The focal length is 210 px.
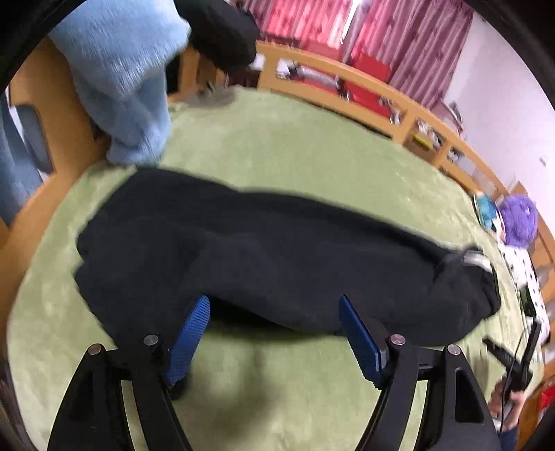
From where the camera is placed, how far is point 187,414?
0.144 m

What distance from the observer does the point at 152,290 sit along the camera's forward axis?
19.5 centimetres

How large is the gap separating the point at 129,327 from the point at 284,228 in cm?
23.3

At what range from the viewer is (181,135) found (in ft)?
1.409

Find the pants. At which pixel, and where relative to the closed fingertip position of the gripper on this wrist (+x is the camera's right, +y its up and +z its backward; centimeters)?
(271,253), offset (-0.4, 2.0, -12.8)

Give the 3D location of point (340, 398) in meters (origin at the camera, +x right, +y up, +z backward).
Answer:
(0.075, -0.180, -0.186)

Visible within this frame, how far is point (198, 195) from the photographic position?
0.983ft

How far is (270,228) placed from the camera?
0.291 m

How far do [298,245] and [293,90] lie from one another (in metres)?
0.779

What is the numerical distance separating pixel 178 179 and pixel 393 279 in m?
0.366

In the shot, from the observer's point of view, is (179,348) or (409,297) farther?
(409,297)

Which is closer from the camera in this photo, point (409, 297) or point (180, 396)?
point (180, 396)

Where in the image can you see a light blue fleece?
(125, 72)

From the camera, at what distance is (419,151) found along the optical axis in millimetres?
1319

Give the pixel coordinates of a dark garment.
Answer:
[222, 31]

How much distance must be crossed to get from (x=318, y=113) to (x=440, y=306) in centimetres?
75.7

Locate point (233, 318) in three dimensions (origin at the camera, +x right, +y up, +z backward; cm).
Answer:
(-4.6, -8.6, -22.4)

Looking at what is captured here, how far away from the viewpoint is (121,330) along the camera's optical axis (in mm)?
163

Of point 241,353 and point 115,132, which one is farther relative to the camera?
point 115,132

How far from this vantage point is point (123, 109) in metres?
0.247
